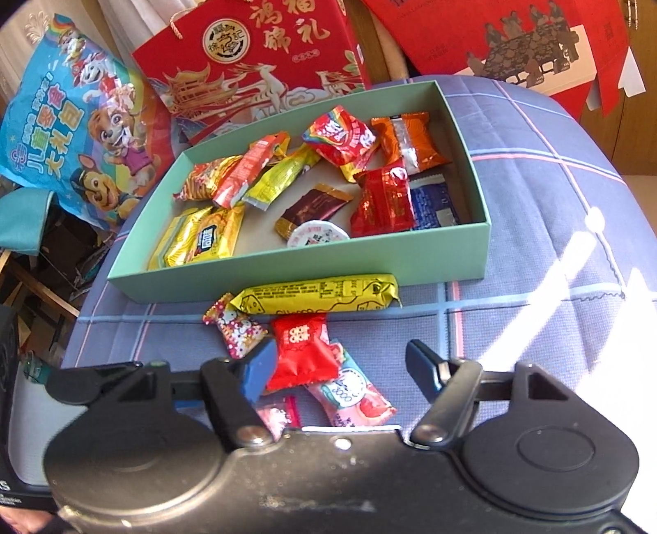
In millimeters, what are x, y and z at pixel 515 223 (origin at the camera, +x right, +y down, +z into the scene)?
(146, -40, 223)

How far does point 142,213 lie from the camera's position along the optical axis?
335 mm

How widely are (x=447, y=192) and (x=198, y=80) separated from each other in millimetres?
402

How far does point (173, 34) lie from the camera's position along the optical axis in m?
0.290

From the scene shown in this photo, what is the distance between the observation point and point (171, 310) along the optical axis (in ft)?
0.966

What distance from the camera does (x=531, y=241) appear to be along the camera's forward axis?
209 mm

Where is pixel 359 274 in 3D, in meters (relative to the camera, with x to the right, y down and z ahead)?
(0.014, 0.002, 0.215)

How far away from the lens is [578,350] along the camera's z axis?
0.151 m

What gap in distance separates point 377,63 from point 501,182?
355 mm

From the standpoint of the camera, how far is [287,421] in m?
0.186

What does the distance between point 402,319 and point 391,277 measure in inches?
1.24

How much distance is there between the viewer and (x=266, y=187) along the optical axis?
0.302m

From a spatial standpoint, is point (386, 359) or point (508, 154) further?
point (508, 154)

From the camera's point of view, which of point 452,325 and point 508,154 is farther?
point 508,154

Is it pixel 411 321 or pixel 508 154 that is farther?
pixel 508 154

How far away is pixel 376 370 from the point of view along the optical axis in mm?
196

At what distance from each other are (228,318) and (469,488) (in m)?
0.235

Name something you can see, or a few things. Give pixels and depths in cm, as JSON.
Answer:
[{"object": "yellow bar", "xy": [316, 293], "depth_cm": 21.0}, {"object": "red packet", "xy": [302, 353], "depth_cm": 19.7}]
